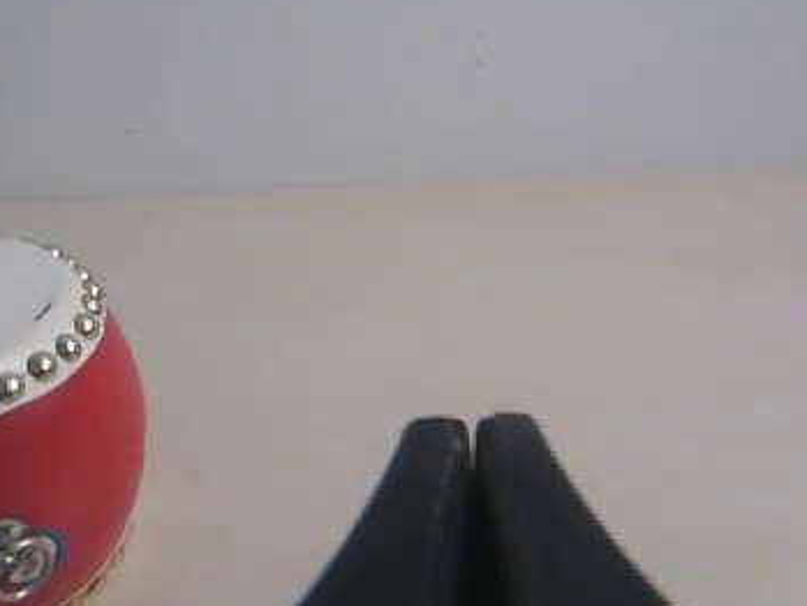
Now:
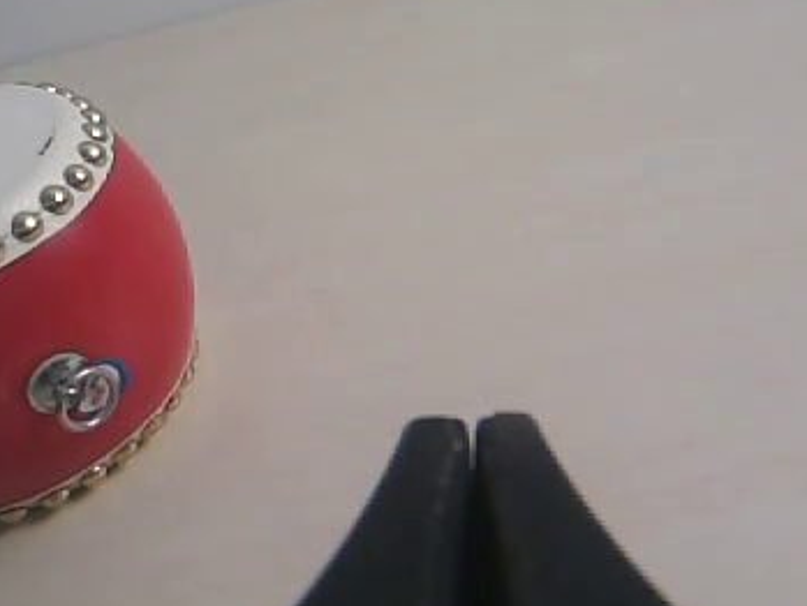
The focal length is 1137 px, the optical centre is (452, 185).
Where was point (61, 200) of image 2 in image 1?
[47, 367]
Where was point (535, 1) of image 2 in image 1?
[513, 242]
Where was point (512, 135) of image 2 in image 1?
[473, 370]
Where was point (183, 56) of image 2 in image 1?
[168, 226]
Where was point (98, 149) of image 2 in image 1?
[91, 322]
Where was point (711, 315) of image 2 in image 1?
hidden
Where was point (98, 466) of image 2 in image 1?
out of view
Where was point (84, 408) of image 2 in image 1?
[15, 578]
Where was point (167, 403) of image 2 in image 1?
[91, 584]
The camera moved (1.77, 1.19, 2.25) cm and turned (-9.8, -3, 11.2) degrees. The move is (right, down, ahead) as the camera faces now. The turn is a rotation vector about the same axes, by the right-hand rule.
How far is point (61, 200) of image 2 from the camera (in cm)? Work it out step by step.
Same point in image 1: (47, 367)
Lens distortion: small
Without the rotation = (47, 367) rotated by (9.8, 3, -11.2) degrees = (142, 238)
Parallax in x = 142 - 61 = 81 px
Pixels from centre = 142 - 452 = -310 px
Depth = (focal length * move right - pixels from centre * move ahead) / parallax = (1137 * 1.77 - (-310) * 2.25) / 81 = (2012.49 - (-697.5)) / 81 = 2709.99 / 81 = 33.5 cm
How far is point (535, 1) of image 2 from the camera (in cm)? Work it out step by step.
Same point in image 1: (513, 242)
Lens distortion: small
Without the rotation = (513, 242) rotated by (9.8, 3, -11.2) degrees = (564, 29)
Parallax in x = 564 - 535 = 29 px
Pixels from centre = 564 - 452 = 112 px
Depth = (focal length * move right - pixels from centre * move ahead) / parallax = (1137 * 1.77 - 112 * 2.25) / 29 = (2012.49 - 252) / 29 = 1760.49 / 29 = 60.7 cm
